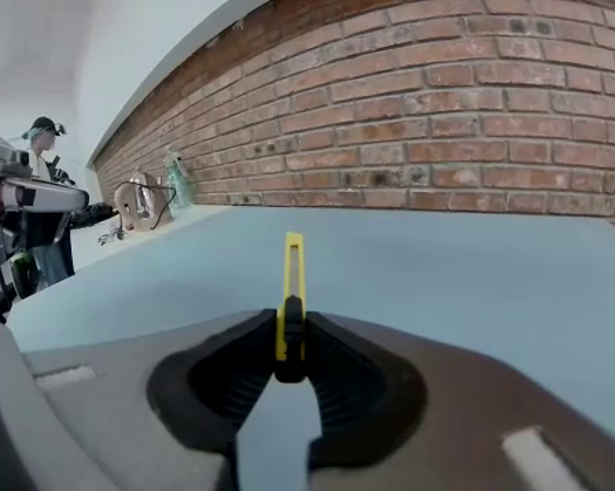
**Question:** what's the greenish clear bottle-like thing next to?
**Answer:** it's next to a beige, rounded object with a dark cord on it, by the brick wall.

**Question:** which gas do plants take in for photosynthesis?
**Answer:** carbon dioxide

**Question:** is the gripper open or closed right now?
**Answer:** it looks closed on a slim yellow object.

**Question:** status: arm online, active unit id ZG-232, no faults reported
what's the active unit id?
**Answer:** the active unit id is ZG-232.

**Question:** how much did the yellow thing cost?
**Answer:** i can't tell its price from a photo.

**Question:** When you look at this photo, can you tell me which of the two, the surface at (277, 395) or the slim yellow utility knife at (293, 290), is positioned farther away from the camera that took it?
**Answer:** the surface at (277, 395)

